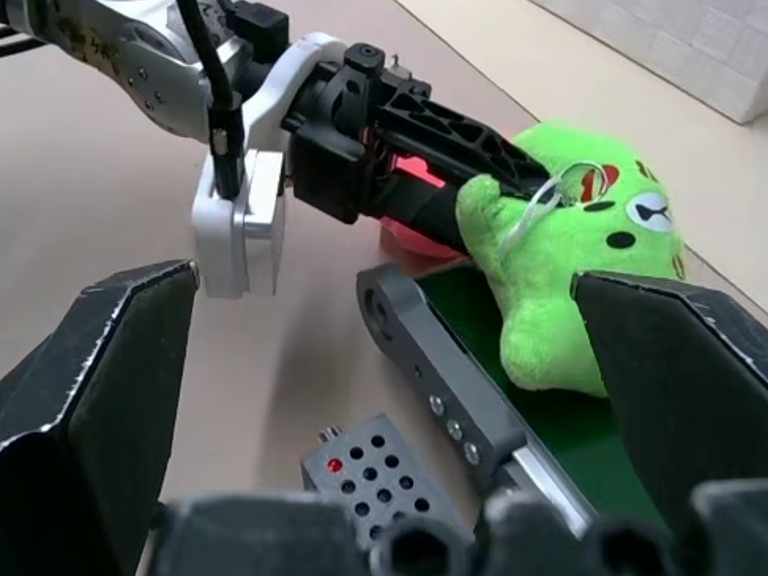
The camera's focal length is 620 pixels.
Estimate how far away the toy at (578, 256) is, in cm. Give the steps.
True size ≈ 7.1 cm
Endpoints: (491, 285), (676, 226)
Size in pixels = √((676 − 491)² + (285 − 226)²) = 194 px
Distance from the camera = focal length × true size / size in pixels = 620 × 7.1 / 194 = 22.7 cm
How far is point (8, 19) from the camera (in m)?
0.262
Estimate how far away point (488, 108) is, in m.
0.489
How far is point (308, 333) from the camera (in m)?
0.306
